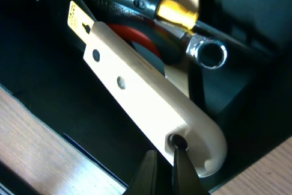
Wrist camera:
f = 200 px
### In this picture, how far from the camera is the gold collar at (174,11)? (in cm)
Estimated at 11.2 cm.

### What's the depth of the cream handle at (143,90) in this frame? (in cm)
Depth: 9.6 cm.

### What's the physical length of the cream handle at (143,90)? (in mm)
Looks like 98 mm.

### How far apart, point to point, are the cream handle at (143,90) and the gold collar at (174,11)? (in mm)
They're about 51 mm apart.

